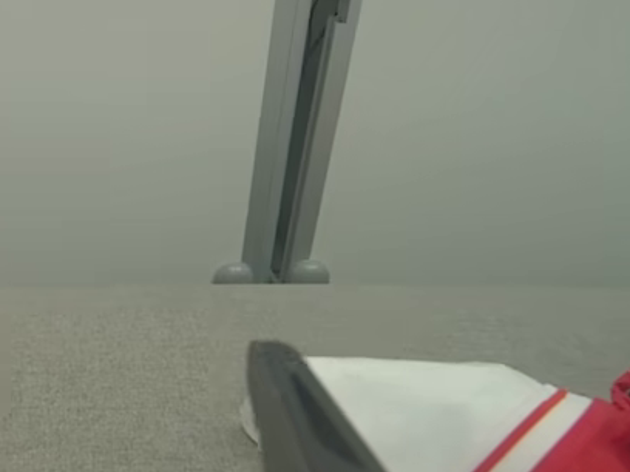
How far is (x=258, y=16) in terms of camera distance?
671 millimetres

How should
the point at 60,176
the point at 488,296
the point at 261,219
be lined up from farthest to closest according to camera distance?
the point at 261,219 > the point at 60,176 > the point at 488,296

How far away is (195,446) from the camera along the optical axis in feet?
0.99

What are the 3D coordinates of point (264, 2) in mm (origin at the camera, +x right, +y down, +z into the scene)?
(-44, -195, 667)

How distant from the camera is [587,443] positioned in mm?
266

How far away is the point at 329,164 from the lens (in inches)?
29.78

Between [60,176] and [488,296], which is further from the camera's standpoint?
[60,176]

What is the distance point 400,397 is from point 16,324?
0.686ft

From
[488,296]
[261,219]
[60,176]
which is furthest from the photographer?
[261,219]

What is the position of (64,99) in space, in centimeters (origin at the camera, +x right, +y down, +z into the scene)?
(-21.7, -12.3, 65.4)

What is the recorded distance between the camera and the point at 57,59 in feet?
2.09

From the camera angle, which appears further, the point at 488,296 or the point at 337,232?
the point at 337,232

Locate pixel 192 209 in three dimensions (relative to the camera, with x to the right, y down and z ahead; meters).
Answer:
(-0.115, -0.026, 0.730)

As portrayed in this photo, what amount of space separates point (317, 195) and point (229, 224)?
8.8 cm

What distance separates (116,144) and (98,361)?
0.37 metres

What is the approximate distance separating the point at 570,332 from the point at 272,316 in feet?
0.53

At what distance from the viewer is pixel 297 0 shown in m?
0.68

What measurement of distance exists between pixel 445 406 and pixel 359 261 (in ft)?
1.76

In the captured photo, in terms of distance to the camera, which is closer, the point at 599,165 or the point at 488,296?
the point at 488,296

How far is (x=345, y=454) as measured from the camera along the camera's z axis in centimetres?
8.6

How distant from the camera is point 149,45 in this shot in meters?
0.66

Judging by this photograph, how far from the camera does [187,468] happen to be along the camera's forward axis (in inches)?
11.37

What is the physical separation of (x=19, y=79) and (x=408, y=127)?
35.6cm
